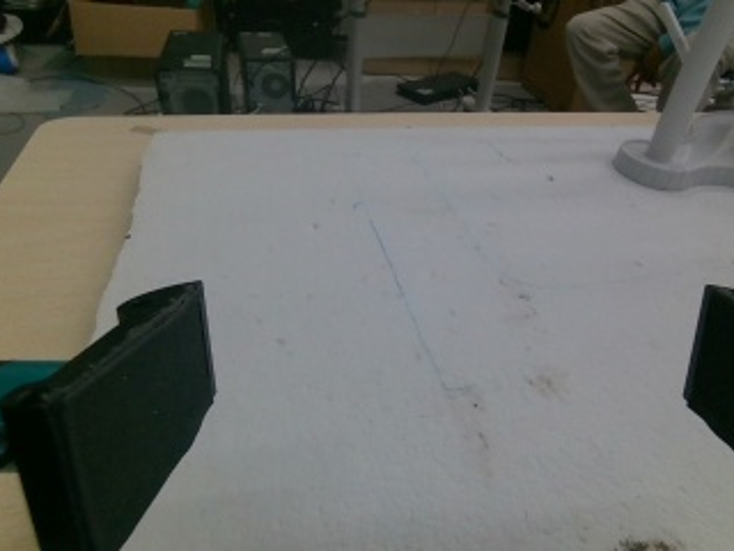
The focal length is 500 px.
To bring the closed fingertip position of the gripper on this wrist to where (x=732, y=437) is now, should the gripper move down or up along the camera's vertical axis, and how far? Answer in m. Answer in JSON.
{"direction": "down", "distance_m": 0.019}

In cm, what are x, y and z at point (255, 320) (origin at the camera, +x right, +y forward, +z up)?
(-4.9, 22.6, -2.0)

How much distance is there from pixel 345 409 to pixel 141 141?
311 millimetres

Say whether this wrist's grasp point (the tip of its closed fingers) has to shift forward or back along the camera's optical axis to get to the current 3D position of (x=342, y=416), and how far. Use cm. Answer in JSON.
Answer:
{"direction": "forward", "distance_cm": 7.6}

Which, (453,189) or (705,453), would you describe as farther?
(453,189)

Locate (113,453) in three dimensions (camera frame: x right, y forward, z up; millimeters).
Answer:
(-31, 63, -22)

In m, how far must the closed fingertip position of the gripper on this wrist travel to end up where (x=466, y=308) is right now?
0.130

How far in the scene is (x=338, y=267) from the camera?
0.258 metres

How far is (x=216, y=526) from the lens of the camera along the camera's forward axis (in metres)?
0.155

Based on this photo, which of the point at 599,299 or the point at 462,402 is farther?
the point at 599,299

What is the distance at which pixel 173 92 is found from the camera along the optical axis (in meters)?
1.376

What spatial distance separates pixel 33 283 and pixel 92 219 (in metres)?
0.062

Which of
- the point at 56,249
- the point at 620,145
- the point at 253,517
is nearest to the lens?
the point at 253,517

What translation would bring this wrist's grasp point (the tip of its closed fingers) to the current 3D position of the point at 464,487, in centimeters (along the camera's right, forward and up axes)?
(1.6, 5.5, -6.5)

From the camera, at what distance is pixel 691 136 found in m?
0.402

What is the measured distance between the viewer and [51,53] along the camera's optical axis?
7.913ft

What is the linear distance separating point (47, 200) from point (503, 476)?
1.040ft

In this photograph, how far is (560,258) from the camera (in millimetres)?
276

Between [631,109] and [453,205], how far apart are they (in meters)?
1.558

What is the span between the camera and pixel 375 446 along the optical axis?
17.9cm

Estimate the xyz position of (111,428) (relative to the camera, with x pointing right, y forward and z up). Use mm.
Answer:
(-31, 62, -19)

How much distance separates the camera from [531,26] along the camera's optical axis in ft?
7.935

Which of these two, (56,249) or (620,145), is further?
(620,145)

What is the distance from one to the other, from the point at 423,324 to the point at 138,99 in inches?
87.05

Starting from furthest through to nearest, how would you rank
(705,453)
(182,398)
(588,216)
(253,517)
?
(588,216) → (705,453) → (253,517) → (182,398)

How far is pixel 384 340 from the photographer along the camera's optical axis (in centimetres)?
22.0

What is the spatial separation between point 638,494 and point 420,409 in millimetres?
82
